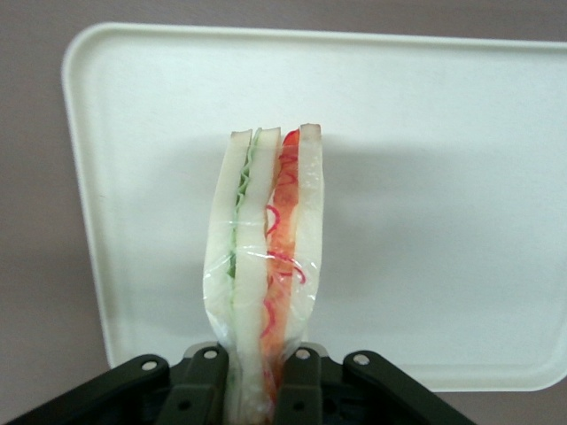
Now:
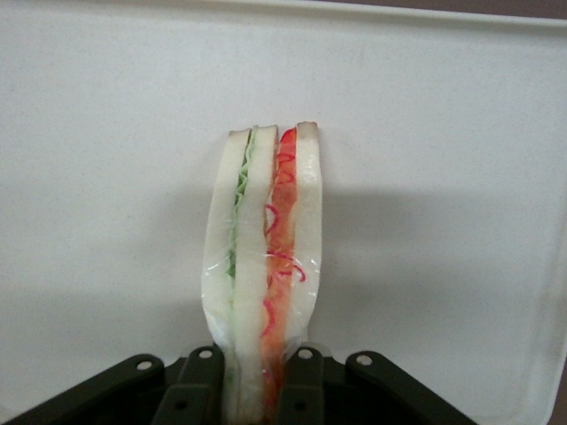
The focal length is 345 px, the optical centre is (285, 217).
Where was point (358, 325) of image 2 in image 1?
[423, 295]
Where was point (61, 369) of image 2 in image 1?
[186, 332]
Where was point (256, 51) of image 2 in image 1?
[354, 76]
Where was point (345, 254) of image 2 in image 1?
[417, 239]
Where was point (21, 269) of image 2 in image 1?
[157, 256]
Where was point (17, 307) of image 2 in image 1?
[153, 285]
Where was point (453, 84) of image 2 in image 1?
[517, 99]
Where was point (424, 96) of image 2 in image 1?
[492, 110]
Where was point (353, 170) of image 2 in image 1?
[429, 172]
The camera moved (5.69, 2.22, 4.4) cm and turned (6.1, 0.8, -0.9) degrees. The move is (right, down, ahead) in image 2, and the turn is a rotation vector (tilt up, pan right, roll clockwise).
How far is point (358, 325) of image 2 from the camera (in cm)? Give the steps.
Match in image 1: (423, 295)
Lens distortion: small
With the camera's turn undone = (423, 295) rotated by (-6.1, -0.8, 0.9) degrees = (420, 336)
Parallax in x = 420 - 358 = 62 px
Pixels from centre = 420 - 285 = 135 px
Depth = (focal length × move right - pixels from centre × move ahead) / parallax = (345 × 5.69 - 135 × 4.4) / 62 = (1963.05 - 594) / 62 = 1369.05 / 62 = 22.1 cm
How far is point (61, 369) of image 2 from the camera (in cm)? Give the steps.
Match in image 1: (186, 332)
Lens distortion: small
With the camera's turn undone = (186, 332) rotated by (-6.1, -0.8, 0.9) degrees = (174, 373)
Parallax in x = 174 - 61 = 113 px
Pixels from centre = 174 - 285 = -111 px
Depth = (focal length × move right - pixels from centre × move ahead) / parallax = (345 × 5.69 - (-111) × 4.4) / 113 = (1963.05 - (-488.4)) / 113 = 2451.45 / 113 = 21.7 cm
